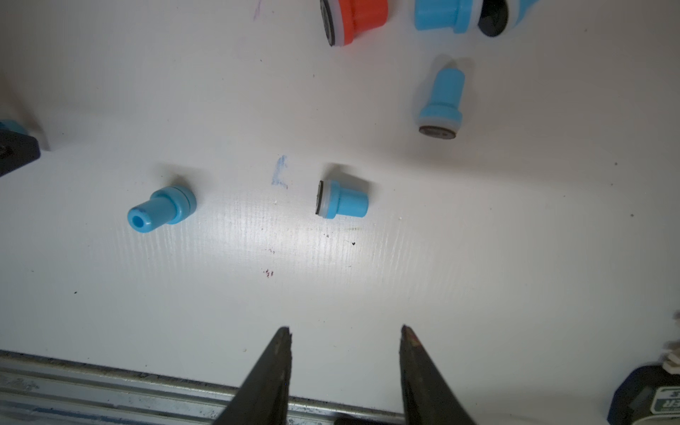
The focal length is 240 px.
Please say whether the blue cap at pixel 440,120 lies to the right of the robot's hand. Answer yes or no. yes
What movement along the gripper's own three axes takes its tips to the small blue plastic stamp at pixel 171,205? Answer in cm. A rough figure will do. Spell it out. left by thirteen centimetres, up by one centimetre, forward by nine centimetres
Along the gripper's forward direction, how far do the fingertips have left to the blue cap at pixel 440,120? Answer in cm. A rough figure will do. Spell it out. nine centimetres
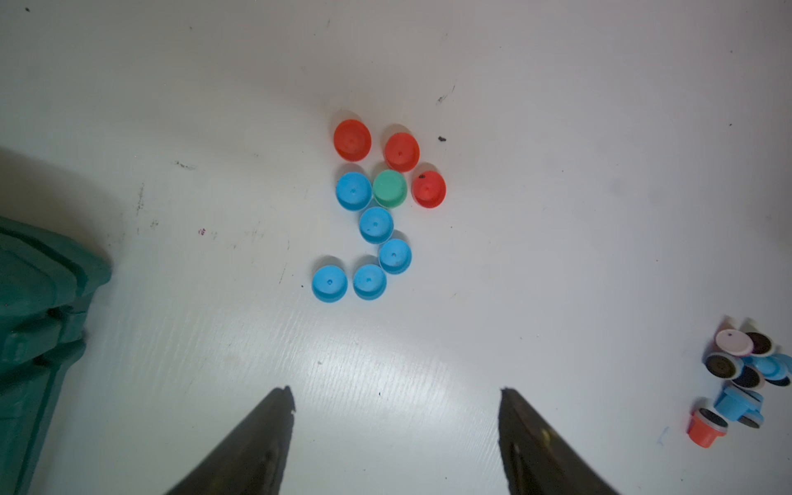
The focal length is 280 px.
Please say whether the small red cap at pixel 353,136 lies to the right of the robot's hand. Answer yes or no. no
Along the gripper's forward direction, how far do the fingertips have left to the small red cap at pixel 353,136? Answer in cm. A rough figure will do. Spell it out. fifteen centimetres
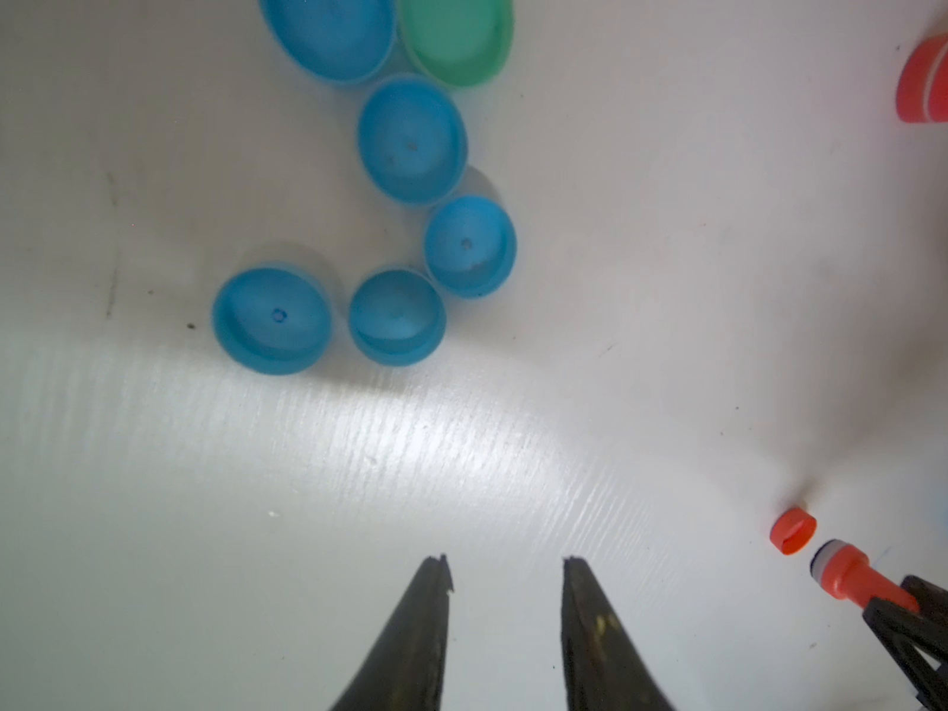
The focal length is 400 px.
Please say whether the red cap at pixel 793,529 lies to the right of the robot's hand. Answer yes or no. yes
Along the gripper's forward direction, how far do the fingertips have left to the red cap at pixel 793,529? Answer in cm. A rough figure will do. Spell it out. nine centimetres
